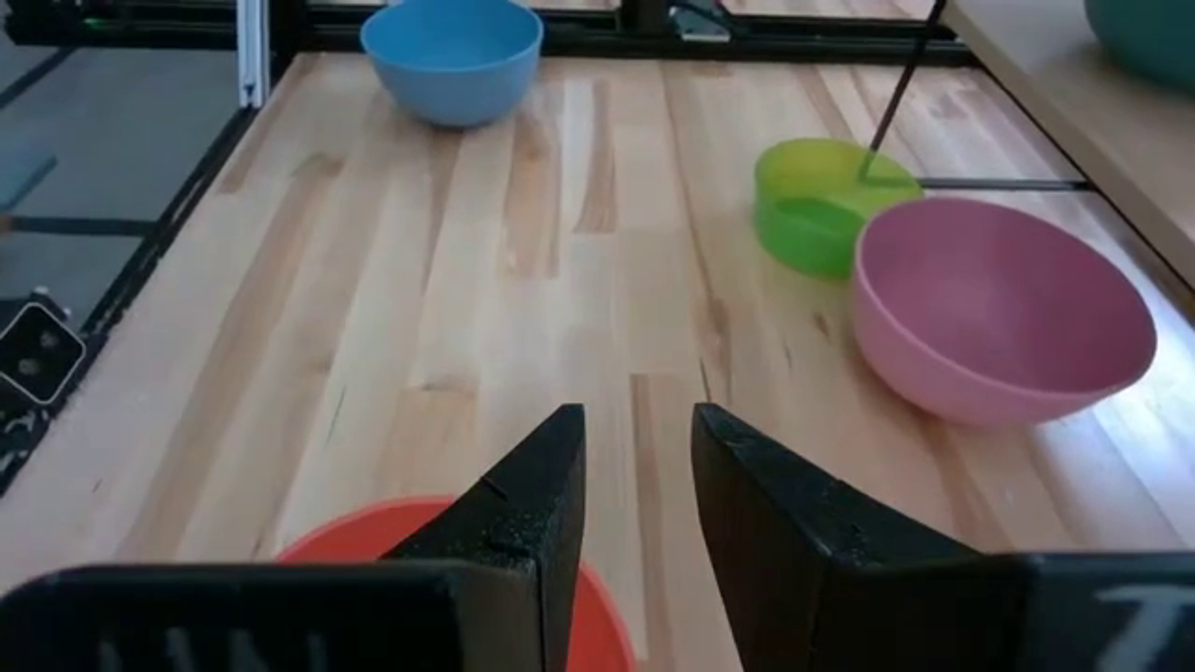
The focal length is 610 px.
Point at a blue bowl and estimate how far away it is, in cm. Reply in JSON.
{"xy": [450, 47], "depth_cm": 55.8}
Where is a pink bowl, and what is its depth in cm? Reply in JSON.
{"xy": [1005, 335], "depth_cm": 37.2}
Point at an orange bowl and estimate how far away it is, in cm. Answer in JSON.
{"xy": [363, 532], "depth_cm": 22.7}
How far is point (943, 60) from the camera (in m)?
0.643
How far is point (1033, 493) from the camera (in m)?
0.319
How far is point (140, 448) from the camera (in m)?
0.316
